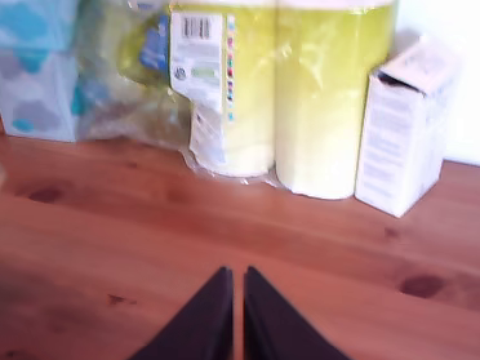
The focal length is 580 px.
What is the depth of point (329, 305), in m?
0.51
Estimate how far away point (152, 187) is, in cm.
66.8
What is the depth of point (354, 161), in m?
0.62
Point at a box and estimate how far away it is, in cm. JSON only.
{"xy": [409, 88], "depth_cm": 54.4}
